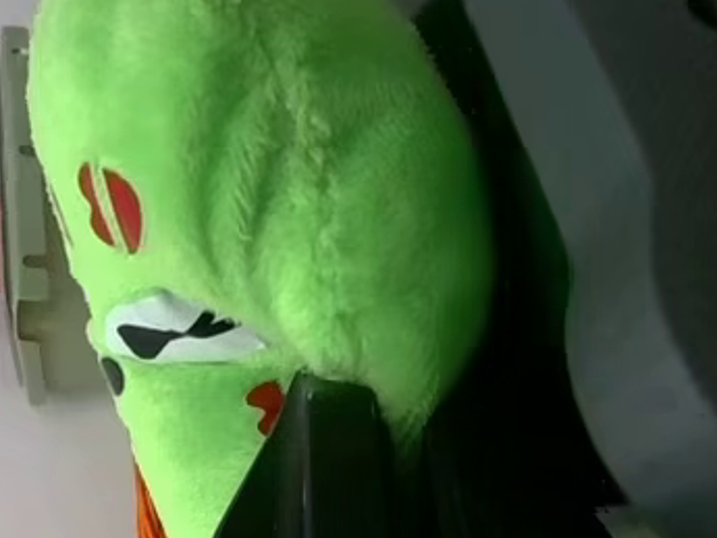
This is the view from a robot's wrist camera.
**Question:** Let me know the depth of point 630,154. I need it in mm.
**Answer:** Around 68 millimeters

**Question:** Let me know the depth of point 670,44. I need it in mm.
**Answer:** Around 77 millimeters

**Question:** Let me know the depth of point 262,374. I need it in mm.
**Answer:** Around 90 millimeters

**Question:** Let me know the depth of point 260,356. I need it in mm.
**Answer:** Around 89 millimeters

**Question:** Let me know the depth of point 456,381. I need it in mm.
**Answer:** Around 78 millimeters

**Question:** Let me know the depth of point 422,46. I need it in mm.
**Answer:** Around 90 millimeters

